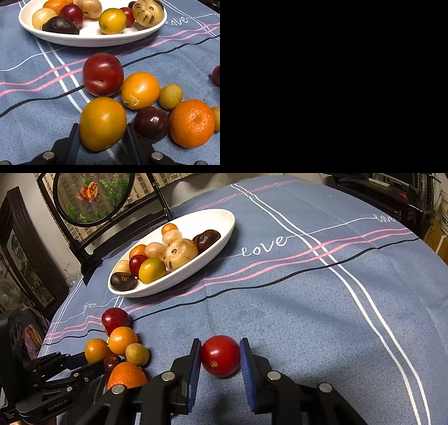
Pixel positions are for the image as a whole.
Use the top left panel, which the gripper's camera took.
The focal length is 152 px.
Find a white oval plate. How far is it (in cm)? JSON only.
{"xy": [62, 35], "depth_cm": 15.5}
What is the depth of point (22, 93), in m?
0.143
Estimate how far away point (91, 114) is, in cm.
10.7
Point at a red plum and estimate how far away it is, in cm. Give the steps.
Position in the image: (103, 74)
Edge pixels: (82, 74), (123, 74)
Size in pixels = 123 - 82 = 41 px
Real size: about 3.8 cm
Depth = focal length * real size / size in pixels = 152 * 3.8 / 41 = 14.1 cm
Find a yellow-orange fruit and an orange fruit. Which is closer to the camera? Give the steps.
Yellow-orange fruit: pixel (103, 123), depth: about 10.3 cm
Orange fruit: pixel (140, 90), depth: about 12.8 cm
Compare the depths: 10.3 < 12.8
Closer to the camera: yellow-orange fruit
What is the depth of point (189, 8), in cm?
31.7
